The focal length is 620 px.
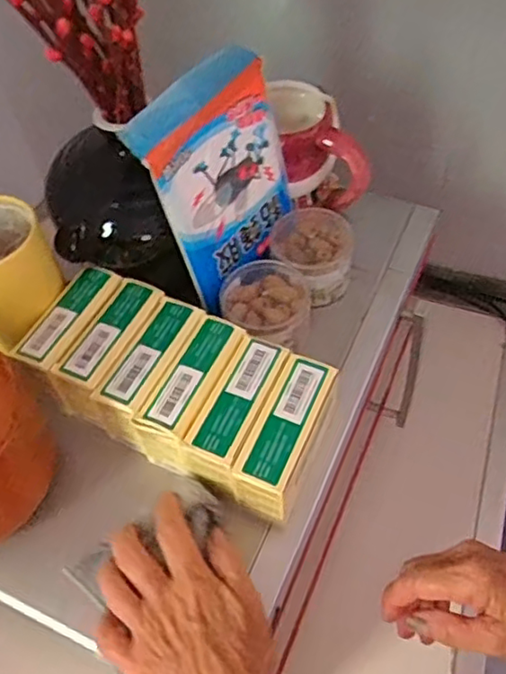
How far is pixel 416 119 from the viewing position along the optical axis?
2.621 ft

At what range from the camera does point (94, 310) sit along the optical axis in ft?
1.657

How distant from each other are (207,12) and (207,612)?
31.56 inches

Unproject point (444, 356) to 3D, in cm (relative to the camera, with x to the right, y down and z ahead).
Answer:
(29.4, 2.9, 94.5)

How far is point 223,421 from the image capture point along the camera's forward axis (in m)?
0.440

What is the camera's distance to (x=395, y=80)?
29.74 inches

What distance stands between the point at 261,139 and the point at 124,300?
17.8 centimetres

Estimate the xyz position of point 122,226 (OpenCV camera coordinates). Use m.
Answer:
(-0.106, -0.090, 0.507)

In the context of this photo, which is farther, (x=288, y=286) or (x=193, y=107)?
(x=288, y=286)

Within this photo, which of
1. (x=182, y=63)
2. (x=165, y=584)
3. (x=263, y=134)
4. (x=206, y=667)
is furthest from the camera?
(x=182, y=63)

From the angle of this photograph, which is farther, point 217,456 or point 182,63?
point 182,63

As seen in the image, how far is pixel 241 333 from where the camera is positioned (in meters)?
0.483

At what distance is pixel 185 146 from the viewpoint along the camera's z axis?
452 mm

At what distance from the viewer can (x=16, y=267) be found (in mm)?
469

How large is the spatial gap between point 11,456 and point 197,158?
251mm

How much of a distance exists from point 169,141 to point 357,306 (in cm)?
25.7

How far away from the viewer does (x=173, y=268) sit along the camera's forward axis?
1.734ft

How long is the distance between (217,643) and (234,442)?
0.121 m

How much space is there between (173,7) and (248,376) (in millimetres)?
677

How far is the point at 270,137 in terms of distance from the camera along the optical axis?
1.730 feet

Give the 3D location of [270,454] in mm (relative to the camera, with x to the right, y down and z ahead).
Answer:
(12, 79, 425)

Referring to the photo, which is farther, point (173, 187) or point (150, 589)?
point (173, 187)

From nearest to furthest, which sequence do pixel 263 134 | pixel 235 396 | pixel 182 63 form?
pixel 235 396 → pixel 263 134 → pixel 182 63
